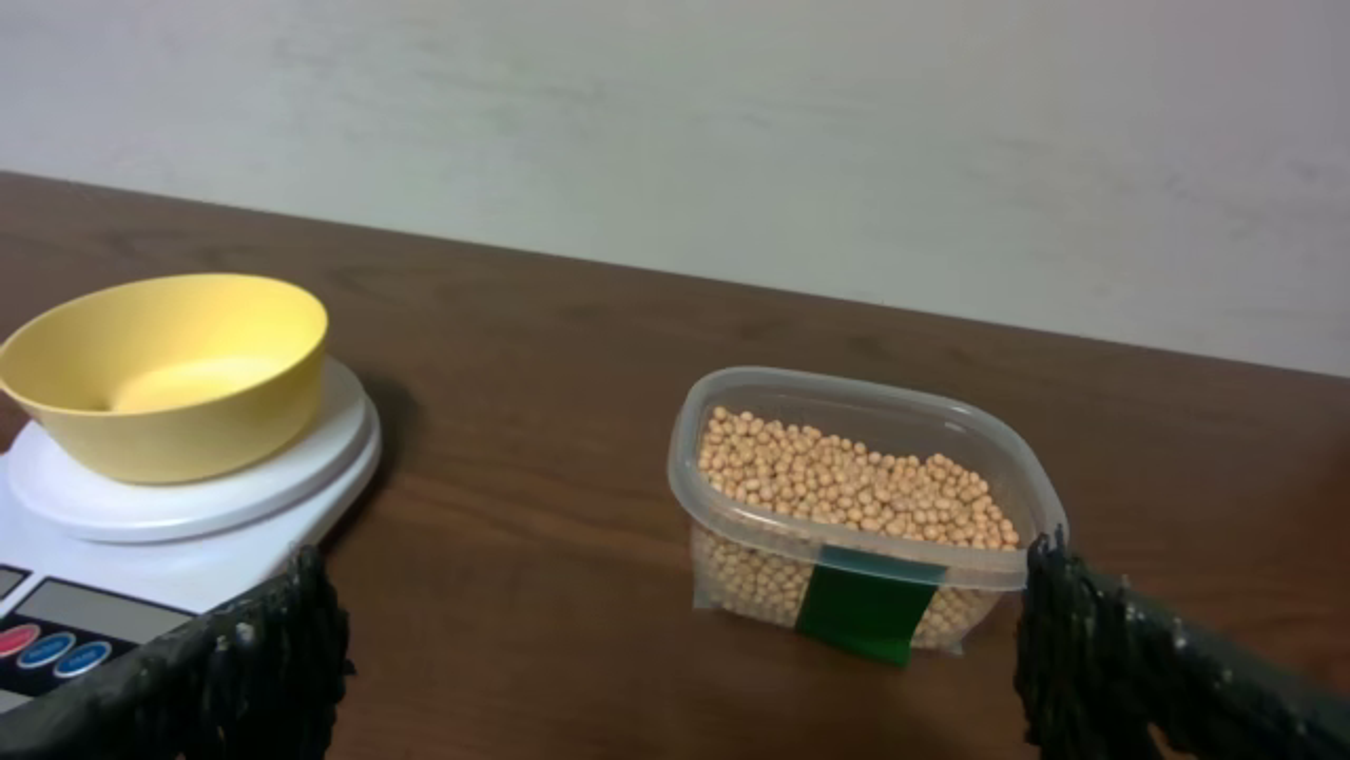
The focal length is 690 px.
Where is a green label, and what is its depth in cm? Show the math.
Position in the image: (865, 609)
Endpoints: (810, 580), (920, 617)
Span in the image = sqrt((920 - 810)^2 + (617 - 580)^2) = 116 px
Physical span: about 4.6 cm
Distance = focal length * physical span / span in the image = 690 * 4.6 / 116 = 27.4 cm
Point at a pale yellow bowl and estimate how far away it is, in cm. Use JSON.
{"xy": [161, 370], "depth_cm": 31.5}
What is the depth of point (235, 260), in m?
0.556
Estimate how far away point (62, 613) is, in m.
0.246
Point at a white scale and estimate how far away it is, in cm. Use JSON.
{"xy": [129, 556], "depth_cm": 25.9}
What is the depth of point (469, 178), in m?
0.591
